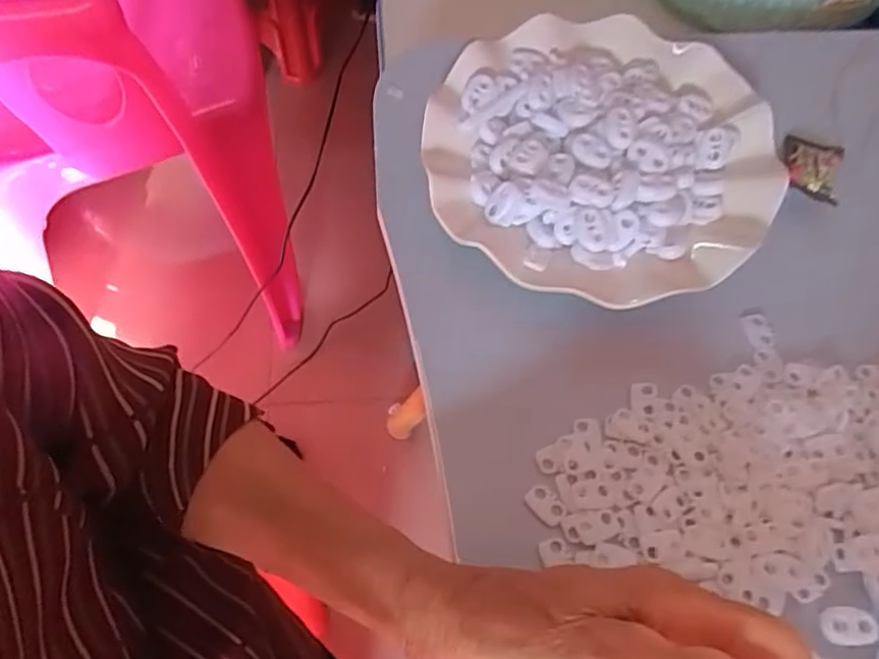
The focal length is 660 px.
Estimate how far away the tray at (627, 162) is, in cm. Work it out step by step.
Opposite edges: (421, 162), (782, 162)
Real span ≈ 18.6 cm
Apparent span = 782 − 421 = 361 px
Distance from the camera = focal length × real span / apparent span = 660 × 18.6 / 361 = 34.0 cm
